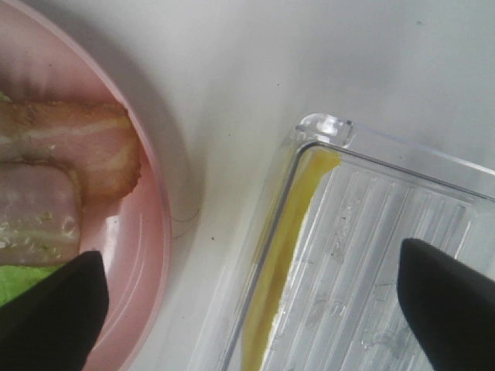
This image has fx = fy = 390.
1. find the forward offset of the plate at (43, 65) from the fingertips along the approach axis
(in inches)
3.0 inches
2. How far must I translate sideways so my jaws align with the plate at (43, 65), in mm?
left 87 millimeters
